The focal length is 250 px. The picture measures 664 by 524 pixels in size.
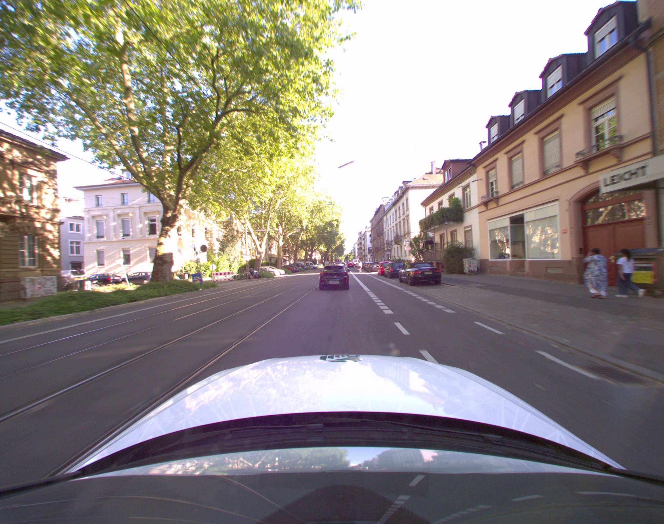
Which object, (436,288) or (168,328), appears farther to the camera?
(436,288)

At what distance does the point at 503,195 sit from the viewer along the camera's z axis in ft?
51.0

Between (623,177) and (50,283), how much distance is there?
27459 mm

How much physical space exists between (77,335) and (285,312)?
5.06m

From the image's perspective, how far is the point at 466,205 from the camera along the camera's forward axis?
20663mm

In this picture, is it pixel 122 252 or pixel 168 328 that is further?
pixel 122 252

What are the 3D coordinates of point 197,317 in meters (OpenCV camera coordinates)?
(-4.25, 1.71, 7.58)

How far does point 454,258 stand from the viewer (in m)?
19.7

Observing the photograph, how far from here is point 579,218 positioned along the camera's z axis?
35.7 feet

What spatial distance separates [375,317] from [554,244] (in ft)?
36.6

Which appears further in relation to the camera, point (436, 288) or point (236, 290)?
point (236, 290)

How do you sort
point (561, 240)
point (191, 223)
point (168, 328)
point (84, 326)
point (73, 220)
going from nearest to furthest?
point (168, 328)
point (84, 326)
point (561, 240)
point (191, 223)
point (73, 220)

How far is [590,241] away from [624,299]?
188 inches

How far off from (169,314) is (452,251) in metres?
19.1

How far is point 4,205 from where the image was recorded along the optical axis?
15689mm

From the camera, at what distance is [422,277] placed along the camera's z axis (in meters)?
14.3

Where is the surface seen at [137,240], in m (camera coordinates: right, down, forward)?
(-25.12, -2.44, 31.41)

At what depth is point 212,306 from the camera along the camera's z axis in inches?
384

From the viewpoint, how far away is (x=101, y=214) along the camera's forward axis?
32167 millimetres

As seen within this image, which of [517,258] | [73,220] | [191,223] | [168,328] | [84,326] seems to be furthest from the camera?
[73,220]

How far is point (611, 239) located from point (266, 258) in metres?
67.9

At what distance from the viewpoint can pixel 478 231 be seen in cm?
1878

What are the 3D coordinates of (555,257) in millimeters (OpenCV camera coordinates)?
(10596, -132, 12044)
